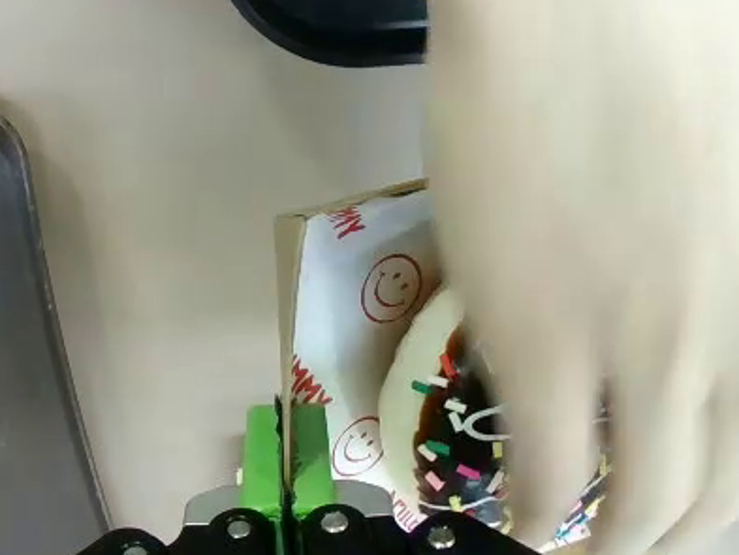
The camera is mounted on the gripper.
Could you estimate how far the donut at (450, 431) is from the camera? Give it in cm.
14.9

depth from camera for point (296, 514)
Give it in cm.
10.8

Point (123, 72): how much farther than the box at (343, 268)? Give it in cm.
18.7

Which one is farther, camera-wise: point (17, 104) or point (235, 540)?
point (17, 104)

